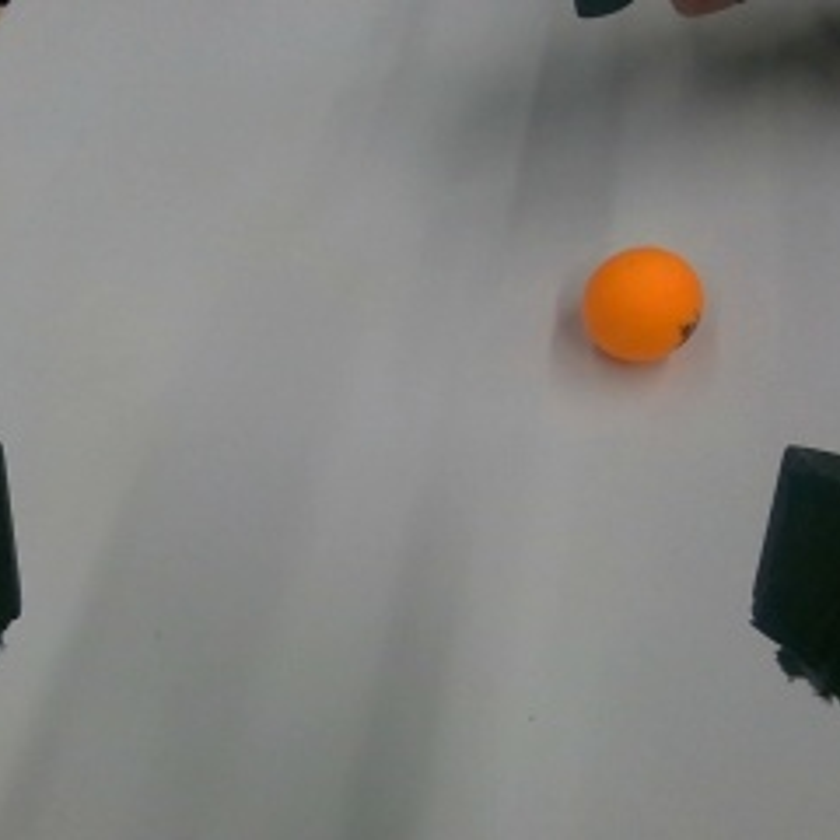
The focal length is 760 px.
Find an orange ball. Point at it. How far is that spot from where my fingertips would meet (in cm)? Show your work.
Where the fingertips would meet: at (387, 463), depth ≈ 11.2 cm
Orange ball: at (645, 295), depth ≈ 25.4 cm
Ahead = object depth - fingertip depth = 25.4 - 11.2 = 14.2 cm
Right of the fingertips ≈ 10.1 cm
Down from the fingertips ≈ -4.8 cm
Total distance = sqrt(ahead^2 + right^2 + down^2) = sqrt(14.2^2 + 10.1^2 + (-4.8)^2) = 18.1 cm
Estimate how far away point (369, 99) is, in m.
0.38
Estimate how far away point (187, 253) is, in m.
0.35
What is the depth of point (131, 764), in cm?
24.2
